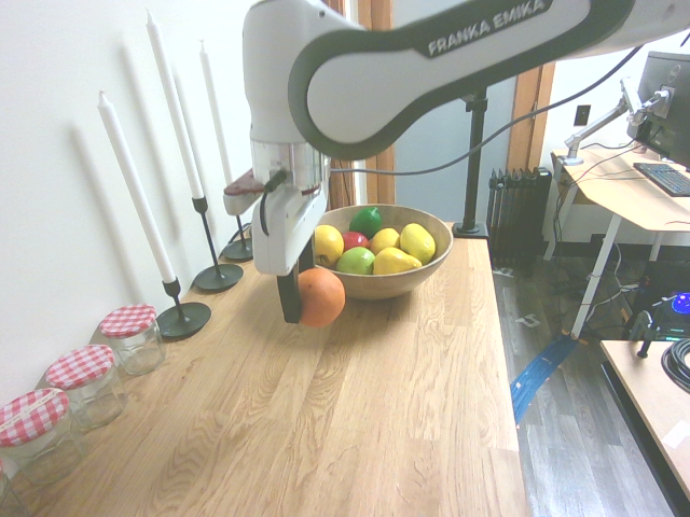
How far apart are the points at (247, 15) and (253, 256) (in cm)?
22.8
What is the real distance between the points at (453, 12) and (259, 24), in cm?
18.3
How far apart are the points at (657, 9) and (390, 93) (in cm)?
20.3
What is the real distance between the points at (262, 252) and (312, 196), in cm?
12.8
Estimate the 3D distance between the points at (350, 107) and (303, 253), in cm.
27.8
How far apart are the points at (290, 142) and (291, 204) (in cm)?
6.2
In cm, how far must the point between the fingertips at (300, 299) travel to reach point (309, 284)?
3.0
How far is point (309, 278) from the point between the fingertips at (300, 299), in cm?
3.4
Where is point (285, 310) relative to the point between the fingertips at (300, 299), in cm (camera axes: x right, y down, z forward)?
-1.5, 1.0, -3.4
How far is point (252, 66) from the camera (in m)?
0.40
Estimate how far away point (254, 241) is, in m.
0.42
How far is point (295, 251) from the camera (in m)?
0.46
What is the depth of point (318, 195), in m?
0.55
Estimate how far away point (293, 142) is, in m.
0.43
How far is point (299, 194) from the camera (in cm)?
45.5
